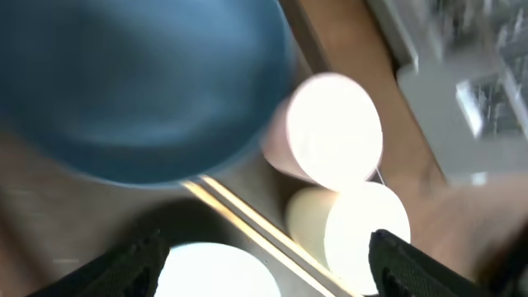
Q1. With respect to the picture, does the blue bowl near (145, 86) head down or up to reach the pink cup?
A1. down

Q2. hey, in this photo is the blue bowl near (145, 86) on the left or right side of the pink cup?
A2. left

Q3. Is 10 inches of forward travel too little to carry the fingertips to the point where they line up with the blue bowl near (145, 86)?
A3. No

